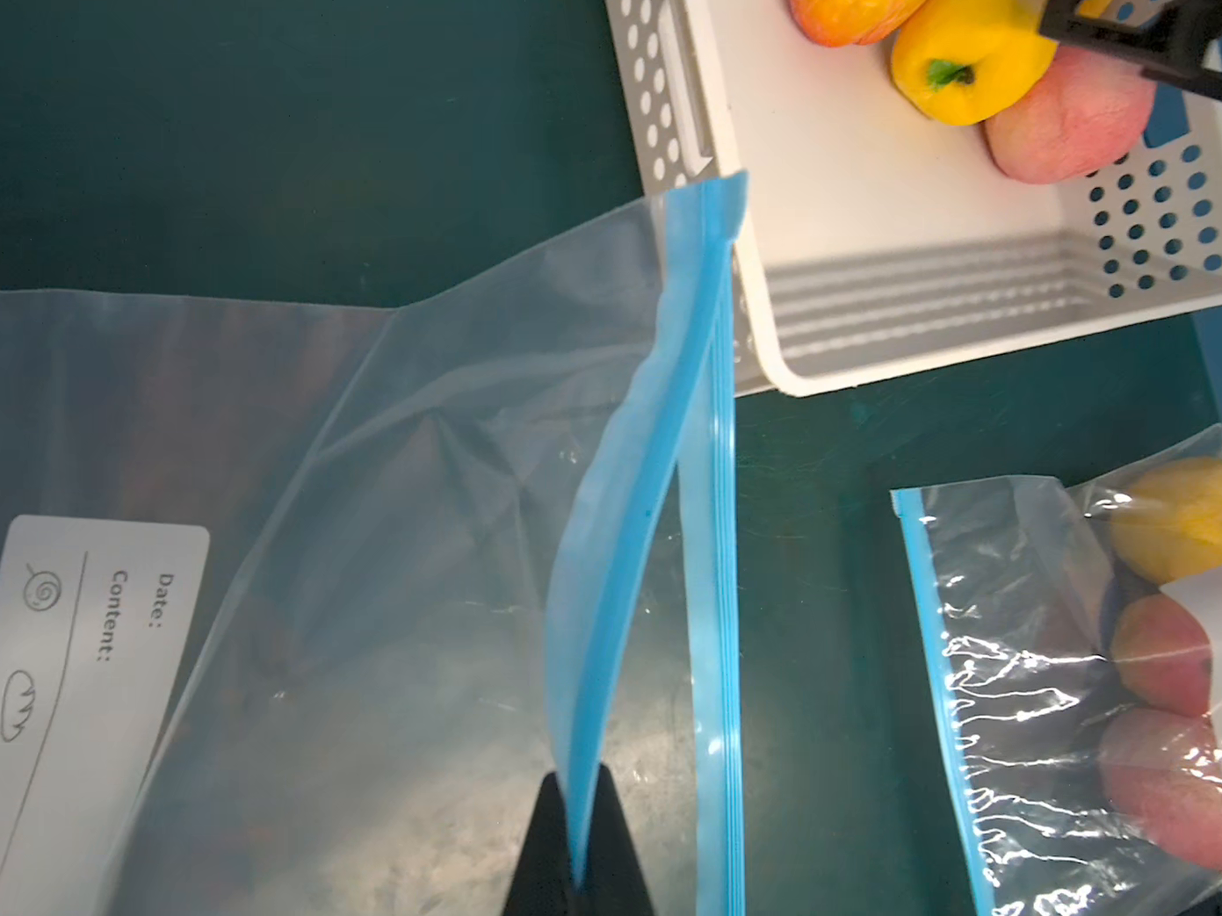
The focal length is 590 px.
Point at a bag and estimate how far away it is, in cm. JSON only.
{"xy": [1150, 623], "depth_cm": 31.4}
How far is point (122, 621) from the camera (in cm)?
21.4
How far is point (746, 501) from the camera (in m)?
0.300
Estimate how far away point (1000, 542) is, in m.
0.318
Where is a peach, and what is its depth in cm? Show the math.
Position in the image: (1073, 125)
Endpoints: (1035, 84), (1111, 161)
Span in the image = √((1111 - 1035)² + (161 - 84)²) = 108 px
True span ≈ 6.1 cm
Distance from the camera = focal length · true span / span in the image = 590 · 6.1 / 108 = 33.3 cm
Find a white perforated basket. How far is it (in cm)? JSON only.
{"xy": [910, 263], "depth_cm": 34.1}
